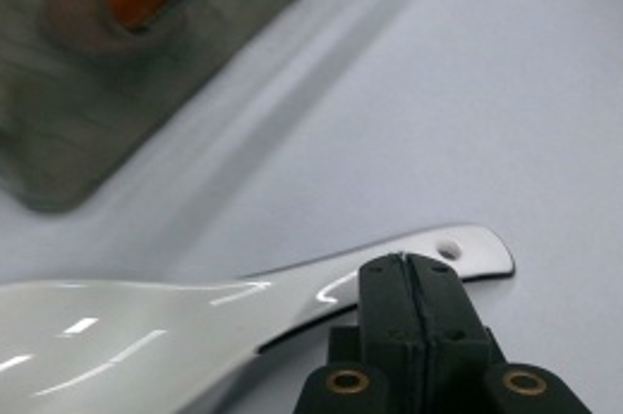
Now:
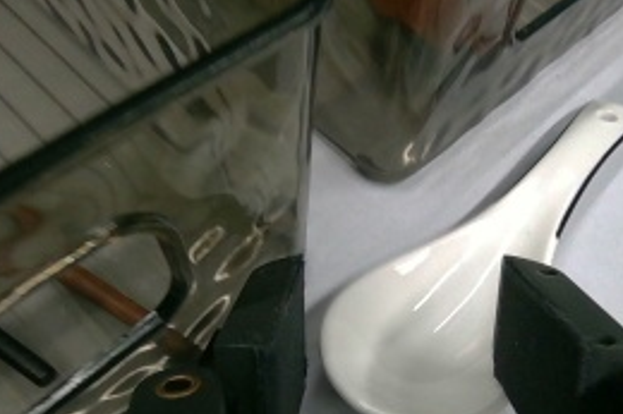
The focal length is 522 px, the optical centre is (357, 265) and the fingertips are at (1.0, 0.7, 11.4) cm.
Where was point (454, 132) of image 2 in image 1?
[128, 141]
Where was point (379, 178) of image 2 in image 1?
[46, 209]
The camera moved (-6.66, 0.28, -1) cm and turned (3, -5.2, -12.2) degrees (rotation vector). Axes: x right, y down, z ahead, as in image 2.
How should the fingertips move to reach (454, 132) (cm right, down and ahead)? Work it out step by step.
Same point in image 1: (128, 141)
Lens distortion: small
Without the rotation = (128, 141) rotated by (-3, 5.2, 12.2) degrees = (211, 134)
Shift in x = 211 − 454 = -243 px
Pixels from centre = 211 − 357 = -146 px
Depth = (focal length × move right − pixels from centre × move ahead) / shift = (522 × (-6.66) − (-146) × (-1)) / (-243) = (-3476.52 − 146) / (-243) = -3622.52 / (-243) = 14.9 cm
Right of the camera = (x − centre x) × depth / focal length = (454 − 357) × 14.9 / 522 = 2.8 cm
Down from the camera = (y − centre y) × depth / focal length = (132 − 265) × 14.9 / 522 = -3.8 cm
From the fingertips = (right, down, depth) − fingertips = (2.8, -3.8, 14.9) − (1.0, 0.7, 11.4) = (1.8, -4.5, 3.5) cm
If I closed now, would that point be between the fingertips? no
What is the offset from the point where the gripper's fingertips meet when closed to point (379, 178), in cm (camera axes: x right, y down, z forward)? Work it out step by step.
Same point in image 1: (46, 209)
Lens distortion: small
Without the rotation = (46, 209) rotated by (-3, 5.2, 12.2) degrees = (123, 182)
Shift in x = 123 − 379 = -256 px
Pixels from centre = 123 − 357 = -234 px
Depth = (focal length × move right − pixels from centre × move ahead) / shift = (522 × (-6.66) − (-234) × (-1)) / (-256) = (-3476.52 − 234) / (-256) = -3710.52 / (-256) = 14.5 cm
Right of the camera = (x − centre x) × depth / focal length = (379 − 357) × 14.5 / 522 = 0.6 cm
Down from the camera = (y − centre y) × depth / focal length = (178 − 265) × 14.5 / 522 = -2.4 cm
From the fingertips = (right, down, depth) − fingertips = (0.6, -2.4, 14.5) − (1.0, 0.7, 11.4) = (-0.4, -3.1, 3.1) cm
If I closed now, would that point be between the fingertips? no
